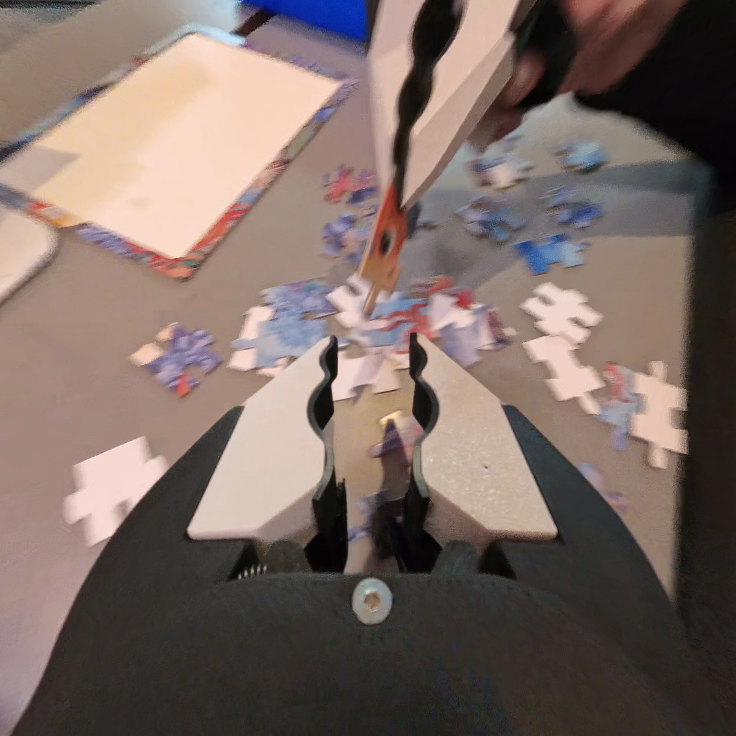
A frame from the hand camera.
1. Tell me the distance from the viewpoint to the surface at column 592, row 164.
Approx. 32.3 centimetres.
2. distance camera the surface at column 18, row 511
Approx. 18.1 centimetres.
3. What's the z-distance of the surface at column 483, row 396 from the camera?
Approx. 9.6 centimetres.
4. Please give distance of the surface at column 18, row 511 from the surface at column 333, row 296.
Approx. 21.8 centimetres.
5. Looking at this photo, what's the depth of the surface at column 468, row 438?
Approx. 8.1 centimetres.
